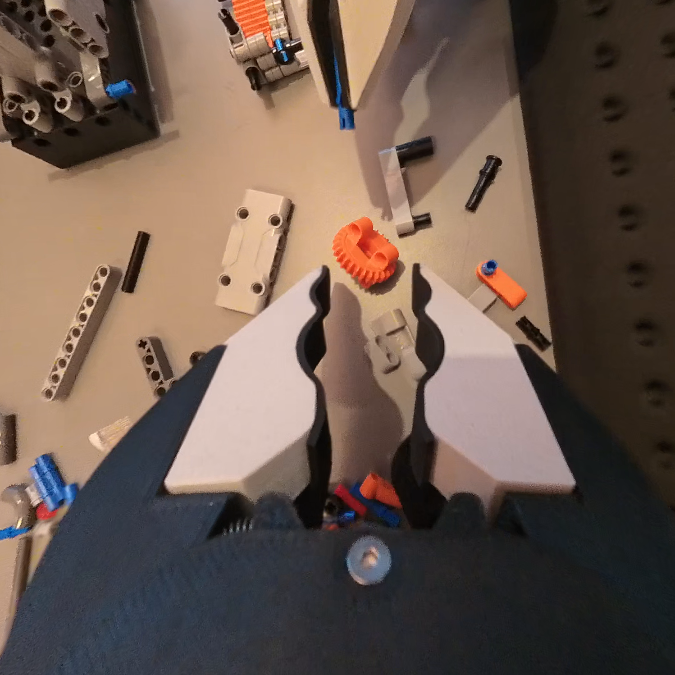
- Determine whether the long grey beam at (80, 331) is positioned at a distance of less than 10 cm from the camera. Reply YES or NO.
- NO.
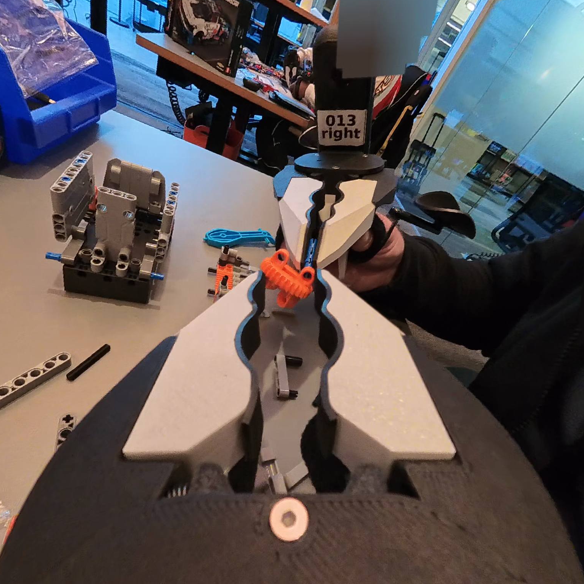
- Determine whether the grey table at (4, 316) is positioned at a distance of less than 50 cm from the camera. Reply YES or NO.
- YES.
